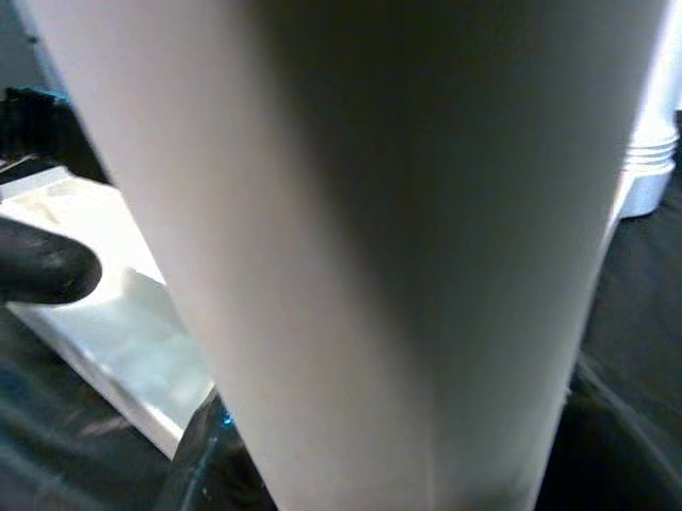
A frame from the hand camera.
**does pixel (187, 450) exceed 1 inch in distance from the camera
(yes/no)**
Yes

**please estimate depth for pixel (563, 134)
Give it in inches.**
Approx. 1.7 inches

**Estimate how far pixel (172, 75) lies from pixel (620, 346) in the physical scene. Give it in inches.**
Approx. 9.3 inches

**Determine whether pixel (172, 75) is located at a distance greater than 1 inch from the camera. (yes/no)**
Yes

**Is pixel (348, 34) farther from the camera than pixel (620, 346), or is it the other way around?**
Pixel (620, 346)

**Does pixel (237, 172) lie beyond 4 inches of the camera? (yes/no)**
No

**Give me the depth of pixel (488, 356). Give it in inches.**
Approx. 2.0 inches

